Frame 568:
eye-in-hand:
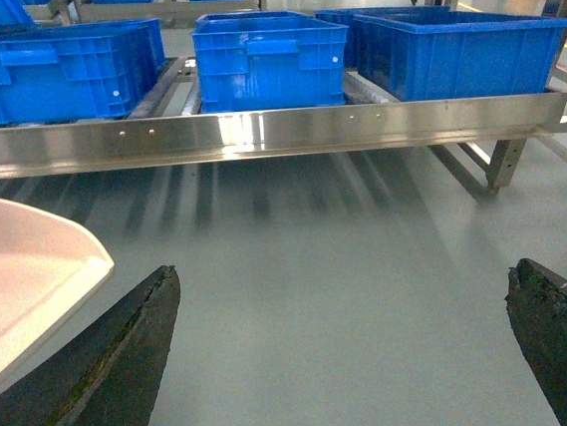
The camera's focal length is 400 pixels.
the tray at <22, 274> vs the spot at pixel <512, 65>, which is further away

The spot at pixel <512, 65>

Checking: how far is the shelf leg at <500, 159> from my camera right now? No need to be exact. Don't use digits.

One thousand one hundred twenty-seven millimetres

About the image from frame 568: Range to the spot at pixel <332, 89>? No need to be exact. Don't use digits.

Eight hundred eighty-one millimetres

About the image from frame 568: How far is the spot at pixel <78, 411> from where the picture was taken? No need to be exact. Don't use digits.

Sixty-three millimetres

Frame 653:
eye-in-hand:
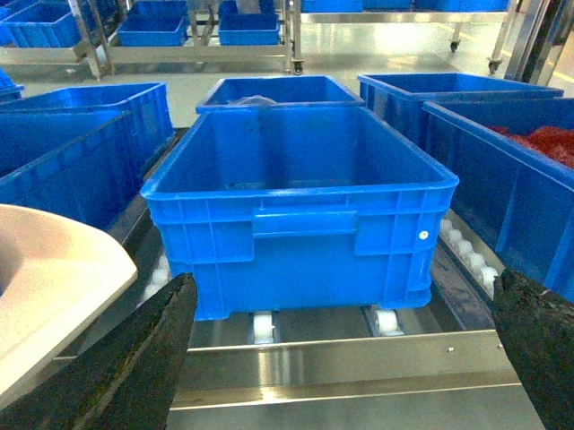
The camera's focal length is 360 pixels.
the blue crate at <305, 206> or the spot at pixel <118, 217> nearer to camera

The blue crate at <305, 206>

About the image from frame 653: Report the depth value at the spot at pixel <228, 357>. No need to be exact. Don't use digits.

Three hundred eighty-one millimetres

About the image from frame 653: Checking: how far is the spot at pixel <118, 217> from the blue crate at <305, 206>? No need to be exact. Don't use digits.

Four hundred fifty-three millimetres

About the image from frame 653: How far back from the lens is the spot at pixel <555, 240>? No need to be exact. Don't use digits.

Four hundred forty-three millimetres

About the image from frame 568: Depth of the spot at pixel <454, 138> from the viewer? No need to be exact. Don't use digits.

Eight hundred thirty-six millimetres

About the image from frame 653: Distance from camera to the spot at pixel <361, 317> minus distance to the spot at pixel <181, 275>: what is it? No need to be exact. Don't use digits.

Three hundred fifty-two millimetres

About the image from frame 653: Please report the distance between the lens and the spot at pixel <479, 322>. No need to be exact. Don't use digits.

Four hundred seven millimetres

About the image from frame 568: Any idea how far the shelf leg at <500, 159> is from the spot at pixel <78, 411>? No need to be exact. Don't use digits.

One thousand two hundred sixty-four millimetres

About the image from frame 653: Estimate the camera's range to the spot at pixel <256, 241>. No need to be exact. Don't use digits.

Three hundred eighty-two millimetres

